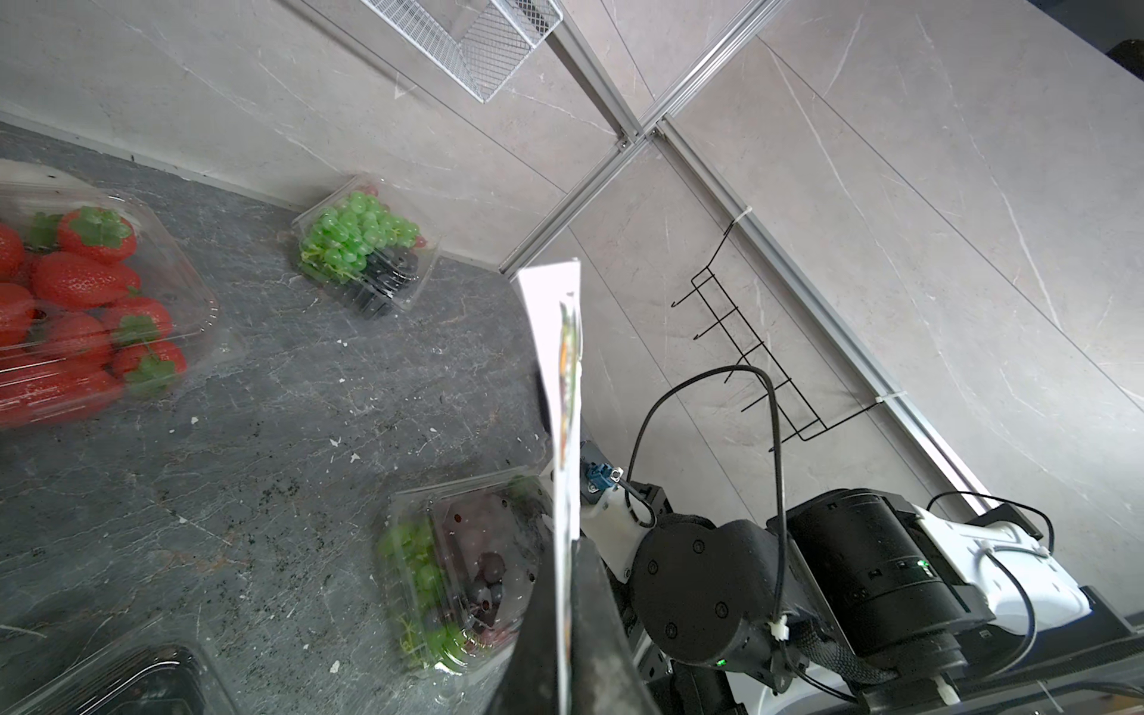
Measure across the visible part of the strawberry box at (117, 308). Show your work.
True size ≈ 15.3 cm
Edges: (117, 193), (117, 401)
Apparent size = 401 - 193 = 208 px
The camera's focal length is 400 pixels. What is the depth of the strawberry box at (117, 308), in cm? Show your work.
Distance from the camera = focal length · true size / apparent size = 400 · 15.3 / 208 = 29.4 cm
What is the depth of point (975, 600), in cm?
21.2
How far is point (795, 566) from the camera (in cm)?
21.8
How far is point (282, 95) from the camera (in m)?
0.471
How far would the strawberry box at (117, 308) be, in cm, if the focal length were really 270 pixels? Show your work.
Distance from the camera = focal length · true size / apparent size = 270 · 15.3 / 208 = 19.9 cm
